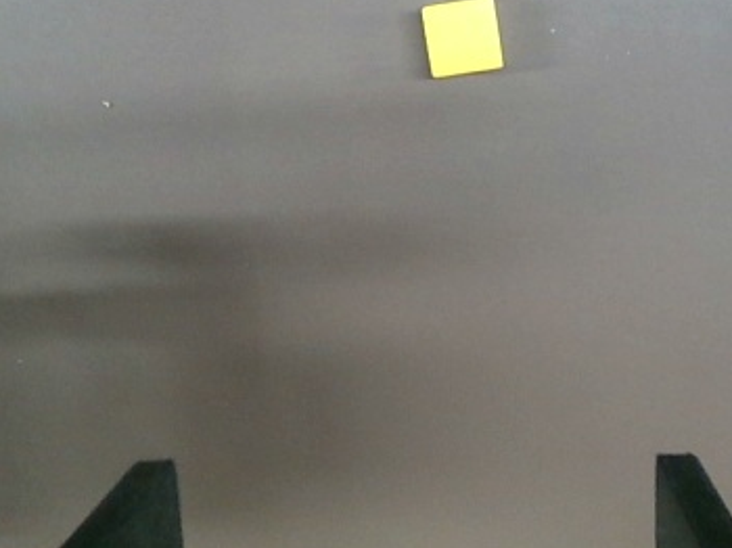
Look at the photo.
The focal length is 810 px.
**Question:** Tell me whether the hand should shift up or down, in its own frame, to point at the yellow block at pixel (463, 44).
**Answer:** up

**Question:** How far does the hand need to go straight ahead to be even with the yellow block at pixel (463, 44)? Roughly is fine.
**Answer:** 41 cm

